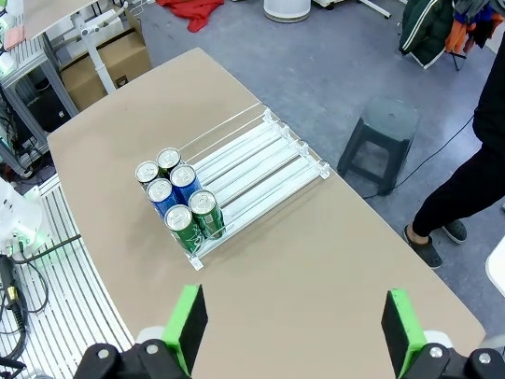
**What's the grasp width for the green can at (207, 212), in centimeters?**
4.9 cm

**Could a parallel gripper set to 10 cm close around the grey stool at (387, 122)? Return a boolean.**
False

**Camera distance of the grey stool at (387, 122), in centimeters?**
Close to 149.0 cm.

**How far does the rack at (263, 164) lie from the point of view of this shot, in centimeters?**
About 80.5 cm.

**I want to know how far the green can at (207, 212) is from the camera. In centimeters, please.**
Looks like 59.7 cm.

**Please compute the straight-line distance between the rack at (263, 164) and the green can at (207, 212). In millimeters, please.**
250 mm

